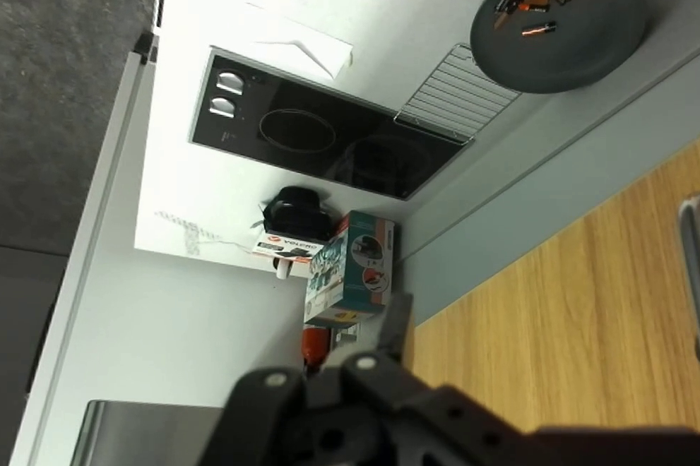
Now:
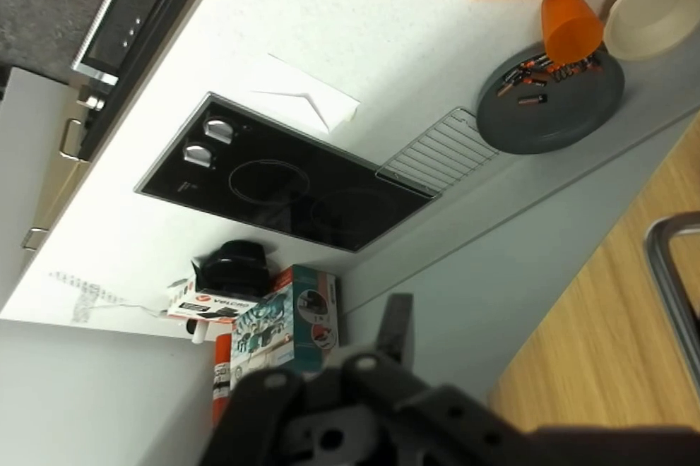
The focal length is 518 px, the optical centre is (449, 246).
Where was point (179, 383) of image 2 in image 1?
[277, 312]
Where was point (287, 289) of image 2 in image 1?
[344, 234]
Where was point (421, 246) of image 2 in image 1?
[463, 194]
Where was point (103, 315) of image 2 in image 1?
[209, 249]
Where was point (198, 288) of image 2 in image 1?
[266, 229]
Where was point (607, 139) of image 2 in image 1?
[639, 70]
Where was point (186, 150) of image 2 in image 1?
[211, 102]
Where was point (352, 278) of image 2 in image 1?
[409, 225]
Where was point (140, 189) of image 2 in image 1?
[191, 139]
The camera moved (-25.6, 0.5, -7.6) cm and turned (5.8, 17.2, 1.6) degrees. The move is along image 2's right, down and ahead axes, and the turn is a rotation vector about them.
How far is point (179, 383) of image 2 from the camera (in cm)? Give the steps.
Same point in image 1: (277, 312)
Lens distortion: small
With the camera's turn undone = (277, 312) rotated by (-5.8, -17.2, -1.6) degrees = (75, 391)
Shift in x = 75 - 179 = -104 px
Pixels from centre = 75 - 449 = -374 px
Depth = (focal length × move right - pixels from centre × move ahead) / shift = (518 × (-25.6) - (-374) × (-7.6)) / (-104) = (-13260.8 - 2842.4) / (-104) = -16103.2 / (-104) = 154.8 cm
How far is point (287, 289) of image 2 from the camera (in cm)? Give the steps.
Same point in image 1: (344, 234)
Lens distortion: small
With the camera's turn undone = (344, 234) rotated by (-5.8, -17.2, -1.6) degrees = (166, 294)
Shift in x = 166 - 287 = -121 px
Pixels from centre = 166 - 449 = -283 px
Depth = (focal length × move right - pixels from centre × move ahead) / shift = (518 × (-25.6) - (-283) × (-7.6)) / (-121) = (-13260.8 - 2150.8) / (-121) = -15411.6 / (-121) = 127.4 cm
